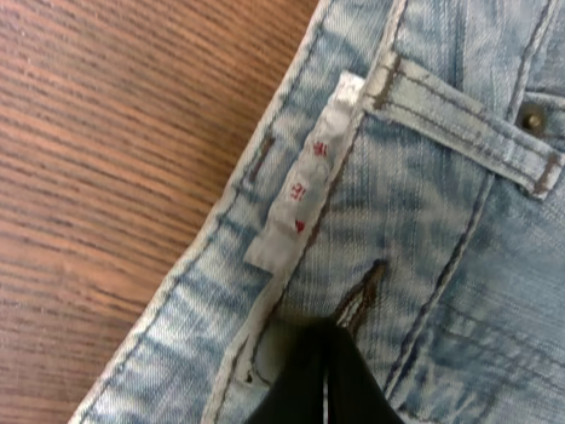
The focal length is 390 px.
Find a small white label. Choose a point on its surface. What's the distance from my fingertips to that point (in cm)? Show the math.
Where the fingertips would meet: pixel (325, 346), depth ~ 9.5 cm
Small white label: pixel (301, 194), depth ~ 9.4 cm
Ahead = object depth - fingertip depth = 9.4 - 9.5 = -0.1 cm
Right of the fingertips ~ -0.5 cm
Down from the fingertips ~ -3.7 cm
Straight-line distance = sqrt(ahead**2 + right**2 + down**2) = sqrt((-0.1)**2 + (-0.5)**2 + (-3.7)**2) = 3.7 cm
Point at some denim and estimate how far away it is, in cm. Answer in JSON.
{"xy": [536, 313], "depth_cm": 11.9}
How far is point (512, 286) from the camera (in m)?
0.114
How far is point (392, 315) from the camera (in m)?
0.105
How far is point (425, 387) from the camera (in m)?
0.114
